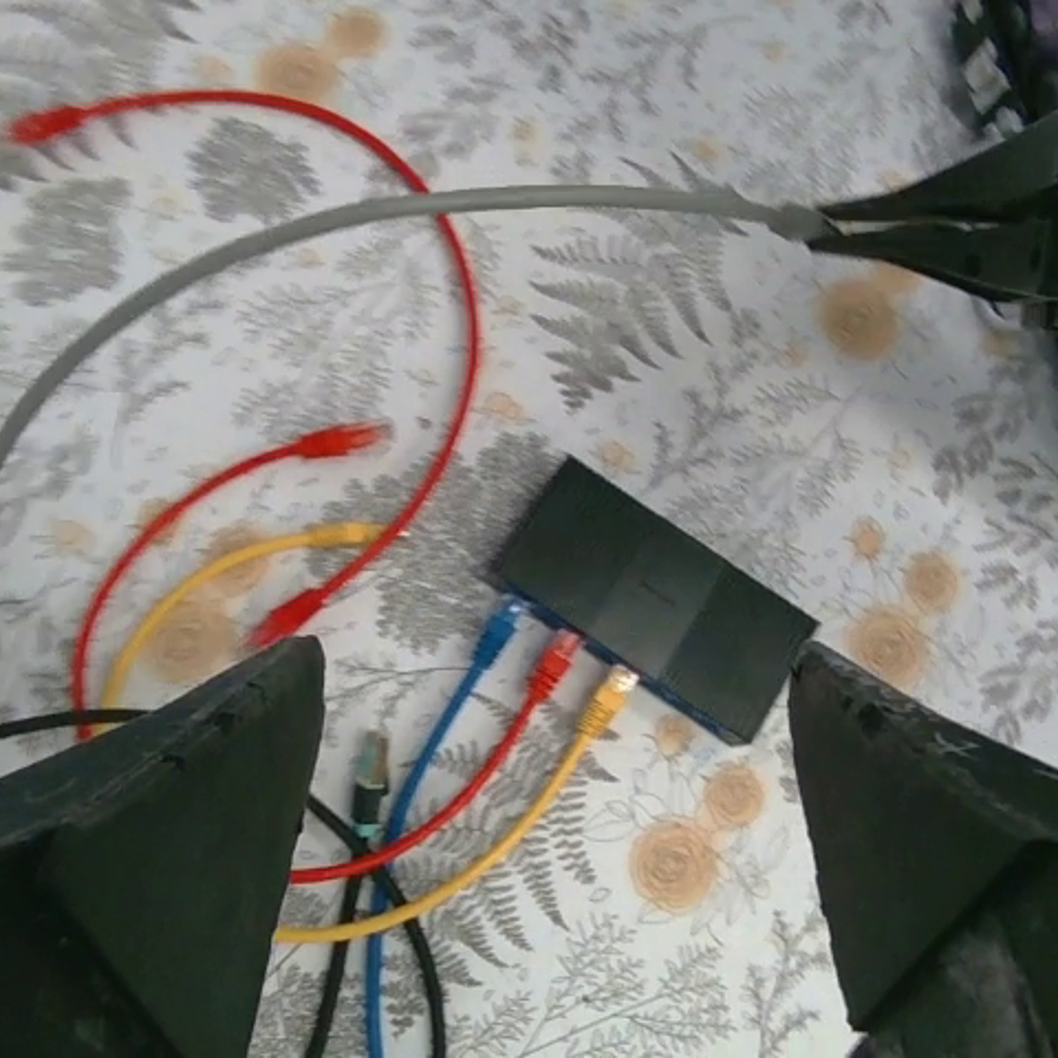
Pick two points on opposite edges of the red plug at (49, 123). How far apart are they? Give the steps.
Actual size ≈ 4.0 cm
Edge pixels: (7, 136), (88, 113)
Size in the image = √((88 - 7)² + (136 - 113)²) = 84 px
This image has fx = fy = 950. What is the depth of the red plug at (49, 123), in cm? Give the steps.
Depth = focal length × actual size / size in the image = 950 × 4.0 / 84 = 45.2 cm
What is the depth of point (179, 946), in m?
0.096
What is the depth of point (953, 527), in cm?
48.0
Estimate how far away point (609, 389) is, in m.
0.469
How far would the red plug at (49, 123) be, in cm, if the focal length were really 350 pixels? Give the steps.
Depth = focal length × actual size / size in the image = 350 × 4.0 / 84 = 16.7 cm
